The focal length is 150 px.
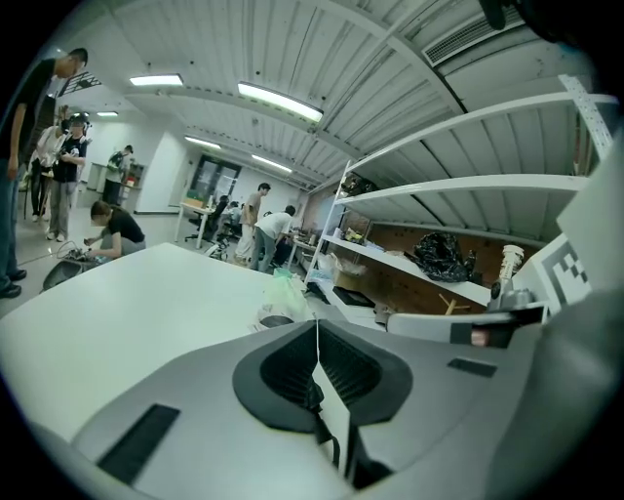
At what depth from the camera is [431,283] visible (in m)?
1.002

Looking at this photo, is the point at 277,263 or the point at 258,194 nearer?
the point at 258,194

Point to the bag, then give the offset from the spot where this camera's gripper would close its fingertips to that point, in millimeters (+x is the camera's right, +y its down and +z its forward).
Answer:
[284,299], offset (-78, 66, 225)

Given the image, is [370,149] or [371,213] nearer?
[371,213]

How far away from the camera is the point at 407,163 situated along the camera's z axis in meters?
1.039

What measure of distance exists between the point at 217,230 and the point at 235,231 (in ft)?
1.853

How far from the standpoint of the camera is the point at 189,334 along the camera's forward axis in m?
0.190

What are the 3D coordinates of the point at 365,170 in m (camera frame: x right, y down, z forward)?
(0.565, -0.861, 1.458)

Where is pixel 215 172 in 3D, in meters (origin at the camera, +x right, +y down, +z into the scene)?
(-3.342, -2.620, 4.172)

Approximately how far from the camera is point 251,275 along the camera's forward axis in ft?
1.786

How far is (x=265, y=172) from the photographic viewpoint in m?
4.448

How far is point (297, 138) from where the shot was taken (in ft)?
9.178

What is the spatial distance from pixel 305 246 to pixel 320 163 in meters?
2.497

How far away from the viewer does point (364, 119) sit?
5.690 ft

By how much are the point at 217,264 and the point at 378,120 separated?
2.595 metres

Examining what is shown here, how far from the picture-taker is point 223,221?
3483 millimetres

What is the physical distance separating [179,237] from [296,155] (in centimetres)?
345.1

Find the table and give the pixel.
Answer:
(128, 313)

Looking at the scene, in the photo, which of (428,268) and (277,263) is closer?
(428,268)
